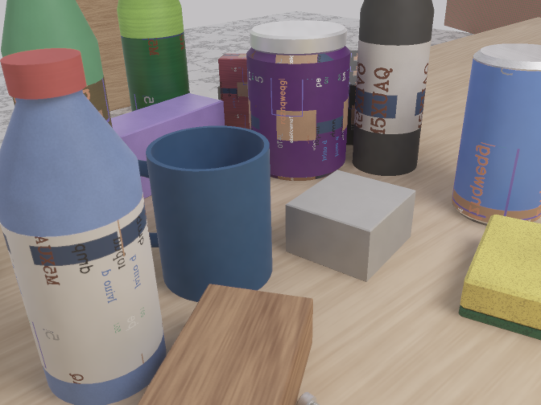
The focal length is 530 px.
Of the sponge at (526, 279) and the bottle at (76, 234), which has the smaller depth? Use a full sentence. When the sponge at (526, 279) and the bottle at (76, 234) are compared by distance to the camera, the closer is the bottle.
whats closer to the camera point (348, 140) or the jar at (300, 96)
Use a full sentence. Comparing how far point (348, 140) and the jar at (300, 96) are from the camera, the nearer is the jar at (300, 96).
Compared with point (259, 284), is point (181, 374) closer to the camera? Yes.
